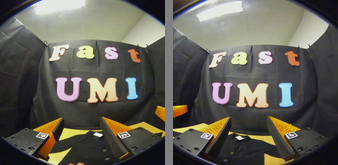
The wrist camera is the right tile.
Given the spot at pixel (x=267, y=108) and the spot at pixel (x=220, y=51), the farther one from the lens is the spot at pixel (x=220, y=51).
The depth of the spot at pixel (x=213, y=116) is 0.732 metres.
A string stretched from the white neck label at pixel (x=240, y=137) to the counter at pixel (x=270, y=139) would measure 0.266 metres.
The actual distance between the spot at pixel (x=213, y=116) and the spot at pixel (x=257, y=144) is close to 0.655 metres.
In camera coordinates, the counter at pixel (x=270, y=139) has a depth of 0.452 metres.
The white neck label at pixel (x=240, y=137) has a depth from the camera of 0.452 metres.
Between the spot at pixel (x=274, y=60) and the spot at pixel (x=297, y=115), the one that comes first in depth is the spot at pixel (x=297, y=115).
